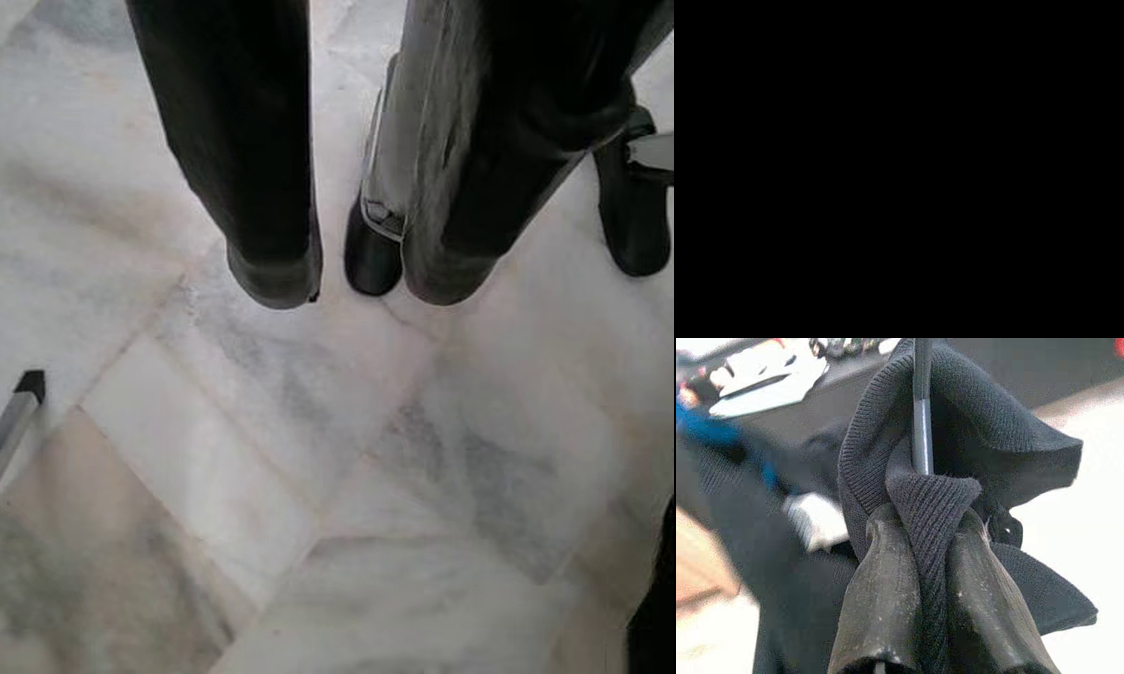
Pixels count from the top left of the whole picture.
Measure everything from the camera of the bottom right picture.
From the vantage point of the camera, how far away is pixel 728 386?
0.847 metres

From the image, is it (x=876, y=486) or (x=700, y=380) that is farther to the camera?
(x=700, y=380)

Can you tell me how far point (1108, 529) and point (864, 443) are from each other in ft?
3.134

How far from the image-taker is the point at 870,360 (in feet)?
2.482

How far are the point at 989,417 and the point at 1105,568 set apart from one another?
849mm

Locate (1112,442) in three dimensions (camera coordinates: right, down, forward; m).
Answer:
(0.792, -0.245, 1.062)

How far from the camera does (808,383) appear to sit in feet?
2.446

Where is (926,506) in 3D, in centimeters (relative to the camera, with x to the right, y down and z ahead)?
(0.6, 0.0, 6.6)

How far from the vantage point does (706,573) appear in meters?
0.962

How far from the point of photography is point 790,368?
0.763 m

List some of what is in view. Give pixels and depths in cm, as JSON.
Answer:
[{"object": "thin grey bar", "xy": [921, 407], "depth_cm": 9.6}]

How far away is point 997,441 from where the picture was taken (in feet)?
0.341

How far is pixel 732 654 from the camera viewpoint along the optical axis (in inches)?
34.52

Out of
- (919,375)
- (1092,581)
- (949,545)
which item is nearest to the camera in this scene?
(949,545)

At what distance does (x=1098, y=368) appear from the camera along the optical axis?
0.914 metres

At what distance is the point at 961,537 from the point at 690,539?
1142 millimetres

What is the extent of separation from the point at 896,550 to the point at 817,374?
2.682ft

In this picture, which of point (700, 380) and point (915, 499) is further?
point (700, 380)
